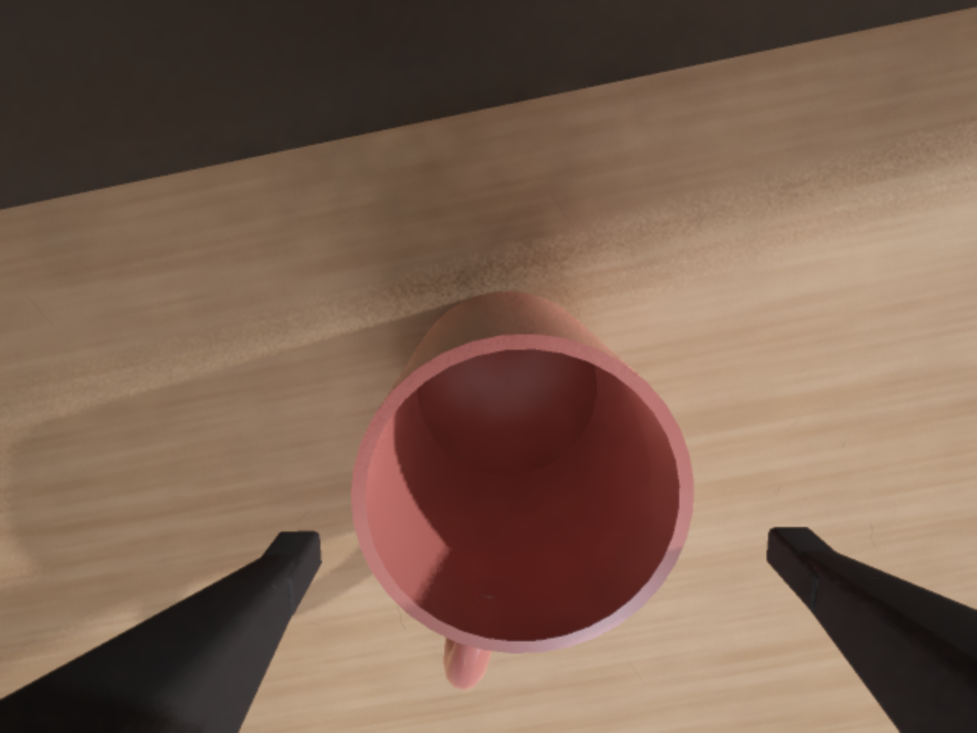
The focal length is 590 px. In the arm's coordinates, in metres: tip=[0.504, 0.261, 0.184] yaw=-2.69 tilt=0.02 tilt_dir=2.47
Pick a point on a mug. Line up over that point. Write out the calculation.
Mug: pixel (519, 484)
Going straight down, the gripper lands at: (518, 413)
Gap right in the image ≈ -0.001 m
Gap up in the image ≈ -0.024 m
Image right, in the arm's axes = (cos(yaw), sin(yaw)) = (cos(-2.69), sin(-2.69)) = (-0.900, -0.436)
Image up, in the arm's axes = (-sin(yaw), cos(yaw)) = (0.436, -0.900)
Move = gap right × image right + gap up × image up = -0.001 × (-0.900, -0.436) + (-0.024) × (0.436, -0.900) = (-0.010, 0.022) m
New position = tip + move = (0.504, 0.261) + (-0.010, 0.022) = (0.494, 0.283) m
Length of the move = √((-0.010)² + 0.022²) = 0.024 m
Lined up before moving (within 0.02 m)? 0.024 ≥ 0.02, so no
